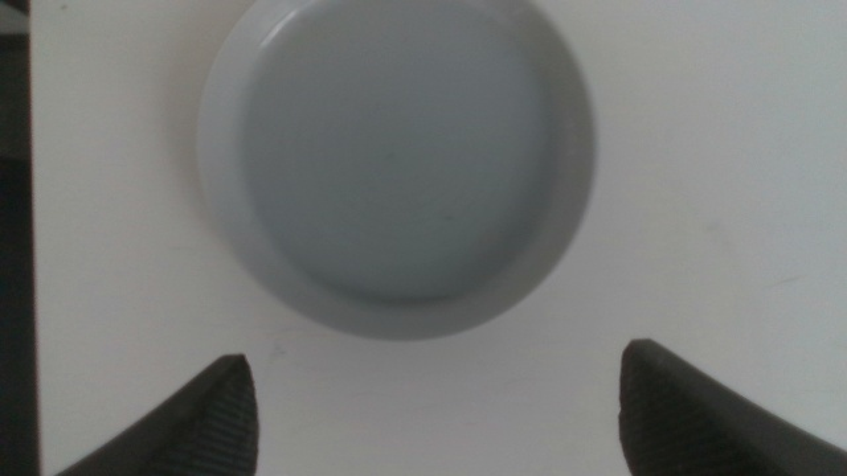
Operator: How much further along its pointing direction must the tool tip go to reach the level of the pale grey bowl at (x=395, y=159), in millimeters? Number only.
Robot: 194
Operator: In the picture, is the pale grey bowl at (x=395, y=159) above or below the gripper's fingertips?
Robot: Above.
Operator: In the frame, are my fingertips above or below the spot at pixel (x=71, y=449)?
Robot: Above.
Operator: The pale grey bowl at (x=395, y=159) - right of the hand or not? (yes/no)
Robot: No.
